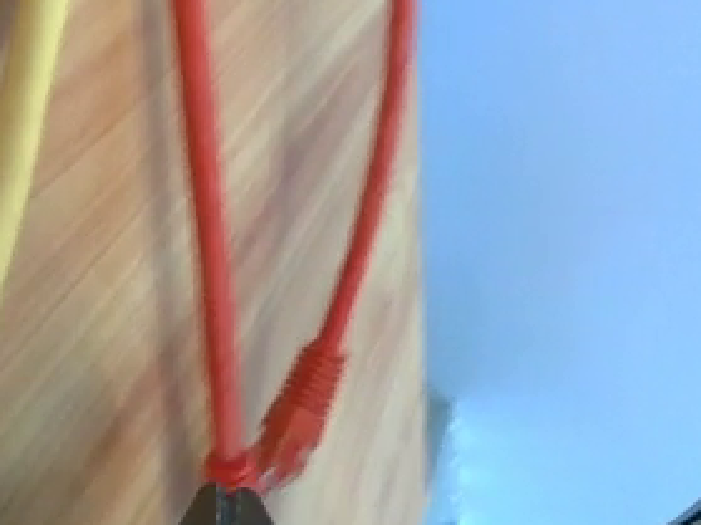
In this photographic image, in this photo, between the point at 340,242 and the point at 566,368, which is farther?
the point at 566,368

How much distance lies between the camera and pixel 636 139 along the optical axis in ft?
1.452

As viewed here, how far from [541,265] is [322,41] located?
0.254 m

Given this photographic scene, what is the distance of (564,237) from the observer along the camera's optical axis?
0.478 meters

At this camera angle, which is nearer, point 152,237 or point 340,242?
point 152,237

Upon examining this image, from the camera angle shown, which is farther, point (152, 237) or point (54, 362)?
point (152, 237)

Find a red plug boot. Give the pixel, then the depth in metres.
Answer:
[300,398], 0.210 metres

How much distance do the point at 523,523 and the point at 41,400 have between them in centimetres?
50.7

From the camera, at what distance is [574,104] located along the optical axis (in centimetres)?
43.9

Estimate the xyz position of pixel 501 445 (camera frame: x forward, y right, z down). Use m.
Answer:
(0.563, 0.085, 0.105)

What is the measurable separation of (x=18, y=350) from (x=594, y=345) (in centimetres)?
41.8

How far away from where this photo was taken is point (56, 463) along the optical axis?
13.8cm

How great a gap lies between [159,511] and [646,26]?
31.5 cm

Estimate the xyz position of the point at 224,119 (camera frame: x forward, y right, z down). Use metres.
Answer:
(0.197, -0.025, -0.028)

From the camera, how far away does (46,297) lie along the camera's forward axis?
0.134 metres

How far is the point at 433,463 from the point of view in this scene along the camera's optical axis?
0.506 metres

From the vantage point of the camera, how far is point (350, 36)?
0.286 m

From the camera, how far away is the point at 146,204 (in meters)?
0.165

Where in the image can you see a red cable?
[199,149]
